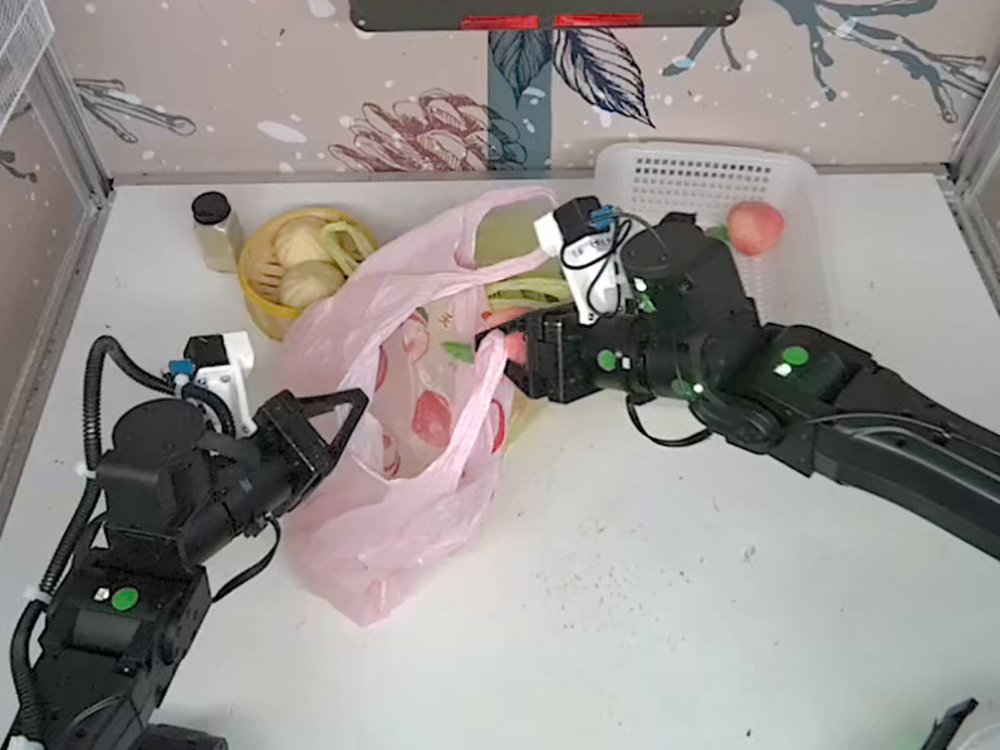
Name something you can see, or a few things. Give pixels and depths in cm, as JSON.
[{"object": "spice jar pale contents", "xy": [216, 228], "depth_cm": 107.2}]
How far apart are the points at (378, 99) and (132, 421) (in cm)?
69.2
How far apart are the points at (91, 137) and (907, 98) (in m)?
1.09
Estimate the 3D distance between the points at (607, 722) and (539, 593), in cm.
12.6
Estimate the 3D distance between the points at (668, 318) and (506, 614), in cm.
43.1
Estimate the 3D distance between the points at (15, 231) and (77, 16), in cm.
26.7
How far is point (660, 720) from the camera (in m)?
0.81
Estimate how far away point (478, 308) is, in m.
0.84
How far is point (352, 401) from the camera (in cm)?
74.8
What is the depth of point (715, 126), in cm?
123.3
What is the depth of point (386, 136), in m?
1.24
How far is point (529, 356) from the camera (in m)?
0.68
